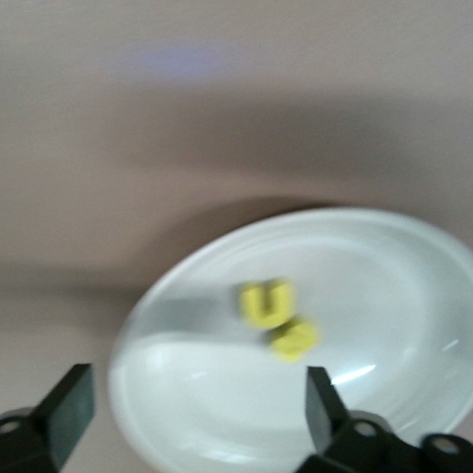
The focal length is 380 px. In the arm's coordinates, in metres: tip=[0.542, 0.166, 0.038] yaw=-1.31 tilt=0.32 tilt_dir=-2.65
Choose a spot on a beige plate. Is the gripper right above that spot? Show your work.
Beige plate: at (423, 296)
Going straight down, the gripper lands at: (200, 323)
Offset right in the picture ≈ 0.118 m
Offset up in the picture ≈ 0.010 m
Picture right, in the arm's axes = (cos(yaw), sin(yaw)) = (cos(-1.31), sin(-1.31)) = (0.258, -0.966)
Picture up, in the arm's axes = (-sin(yaw), cos(yaw)) = (0.966, 0.258)
Move = offset right × picture right + offset up × picture up = 0.118 × (0.258, -0.966) + 0.010 × (0.966, 0.258) = (0.040, -0.111) m
Target = tip + move = (0.542, 0.166) + (0.040, -0.111) = (0.582, 0.055) m
Distance to move = √(0.040² + (-0.111)²) = 0.118 m
Lined up (within 0.02 m)? 0.118 ≥ 0.02, so no
